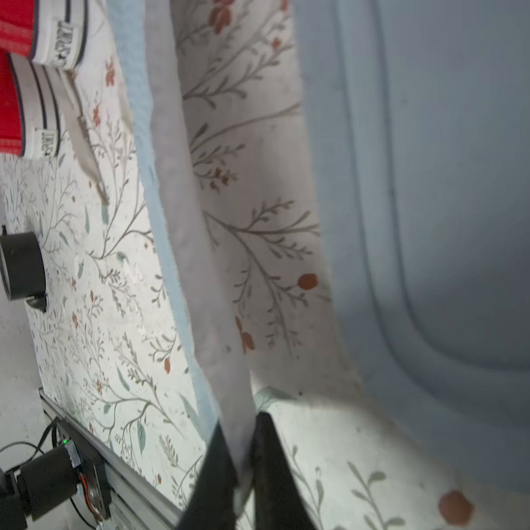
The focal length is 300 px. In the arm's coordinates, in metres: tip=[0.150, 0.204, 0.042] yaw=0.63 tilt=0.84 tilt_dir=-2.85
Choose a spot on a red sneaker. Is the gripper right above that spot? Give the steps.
Red sneaker: at (1, 109)
Spot straight below the gripper: (303, 390)
Offset right in the image ≈ -0.273 m
Offset up in the image ≈ 0.132 m
Image right, in the arm's axes = (cos(yaw), sin(yaw)) = (cos(0.63), sin(0.63)) = (0.808, 0.589)
Image up, in the arm's axes = (-sin(yaw), cos(yaw)) = (-0.589, 0.808)
Move = offset right × image right + offset up × image up = -0.273 × (0.808, 0.589) + 0.132 × (-0.589, 0.808) = (-0.298, -0.054) m
Goal = tip + move = (0.150, 0.204) + (-0.298, -0.054) = (-0.148, 0.150) m
Length of the move = √((-0.298)² + (-0.054)²) = 0.303 m
Lined up (within 0.02 m)? 0.303 ≥ 0.02, so no
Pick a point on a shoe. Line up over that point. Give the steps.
Shoe: at (34, 28)
Spot straight below the gripper: (303, 390)
Offset right in the image ≈ -0.180 m
Offset up in the image ≈ 0.161 m
Image right, in the arm's axes = (cos(yaw), sin(yaw)) = (cos(0.63), sin(0.63)) = (0.808, 0.589)
Image up, in the arm's axes = (-sin(yaw), cos(yaw)) = (-0.589, 0.808)
Move = offset right × image right + offset up × image up = -0.180 × (0.808, 0.589) + 0.161 × (-0.589, 0.808) = (-0.240, 0.024) m
Goal = tip + move = (0.150, 0.204) + (-0.240, 0.024) = (-0.090, 0.228) m
Length of the move = √((-0.240)² + 0.024²) = 0.241 m
Lined up already (within 0.02 m)? 0.241 ≥ 0.02, so no
